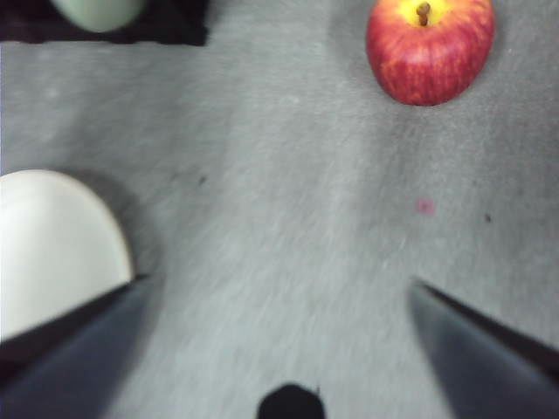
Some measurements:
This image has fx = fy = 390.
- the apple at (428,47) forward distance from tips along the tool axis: 0.126 m.
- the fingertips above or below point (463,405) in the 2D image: Above.
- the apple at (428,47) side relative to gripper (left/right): Right.
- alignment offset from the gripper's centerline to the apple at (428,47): 0.080 m to the right and 0.076 m up.
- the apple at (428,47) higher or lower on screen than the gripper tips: Higher.
